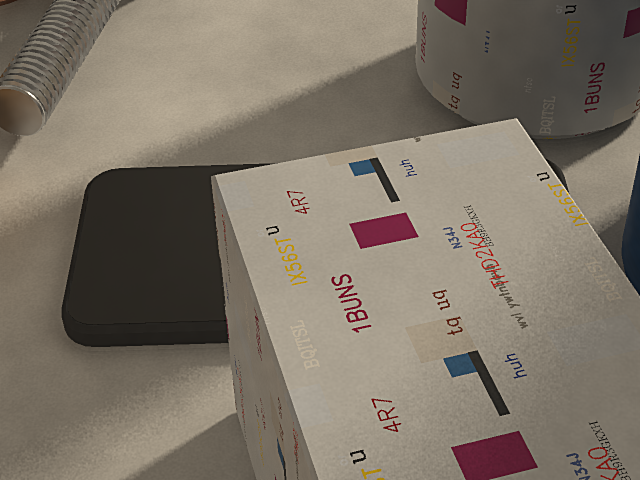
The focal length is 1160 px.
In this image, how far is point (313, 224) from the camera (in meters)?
0.231

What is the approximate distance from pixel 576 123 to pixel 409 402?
0.631ft

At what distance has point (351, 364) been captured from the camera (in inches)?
7.98

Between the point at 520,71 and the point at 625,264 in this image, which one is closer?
the point at 625,264

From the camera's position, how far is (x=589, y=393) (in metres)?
0.197

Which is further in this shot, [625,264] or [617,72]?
[617,72]

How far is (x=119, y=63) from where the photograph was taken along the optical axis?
415mm

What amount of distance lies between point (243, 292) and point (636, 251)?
13.6 centimetres

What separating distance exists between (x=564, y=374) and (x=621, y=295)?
23mm

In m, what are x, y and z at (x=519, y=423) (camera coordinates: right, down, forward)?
(0.033, 0.030, 0.192)

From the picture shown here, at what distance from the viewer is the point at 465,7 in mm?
351

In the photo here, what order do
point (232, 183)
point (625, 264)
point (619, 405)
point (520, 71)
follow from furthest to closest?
point (520, 71)
point (625, 264)
point (232, 183)
point (619, 405)

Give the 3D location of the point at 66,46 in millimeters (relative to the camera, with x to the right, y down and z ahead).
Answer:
(-84, -64, 385)

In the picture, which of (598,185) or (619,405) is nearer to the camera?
(619,405)

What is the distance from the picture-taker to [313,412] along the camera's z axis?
0.195 metres

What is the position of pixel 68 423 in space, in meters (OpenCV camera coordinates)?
(-0.063, 0.046, 0.293)

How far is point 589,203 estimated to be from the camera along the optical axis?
1.156ft

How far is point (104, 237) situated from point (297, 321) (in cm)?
13.6

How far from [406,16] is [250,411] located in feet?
0.716

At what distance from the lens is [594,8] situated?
1.108 feet

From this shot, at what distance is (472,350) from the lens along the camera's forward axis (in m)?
0.205

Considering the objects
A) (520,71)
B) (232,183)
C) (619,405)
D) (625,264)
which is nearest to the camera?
(619,405)
